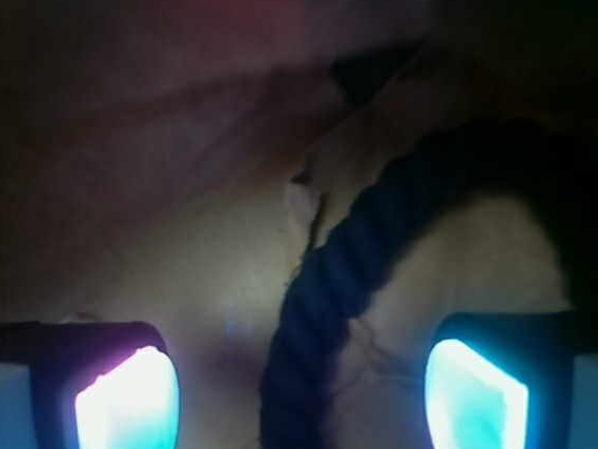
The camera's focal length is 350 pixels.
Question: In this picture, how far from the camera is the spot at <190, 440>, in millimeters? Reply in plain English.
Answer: Approximately 99 mm.

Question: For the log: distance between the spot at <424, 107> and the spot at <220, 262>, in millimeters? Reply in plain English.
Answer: Around 75 mm.

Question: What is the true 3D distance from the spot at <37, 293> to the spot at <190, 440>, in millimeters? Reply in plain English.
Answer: Around 66 mm.

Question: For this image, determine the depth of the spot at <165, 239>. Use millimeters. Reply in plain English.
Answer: 106 mm, roughly.

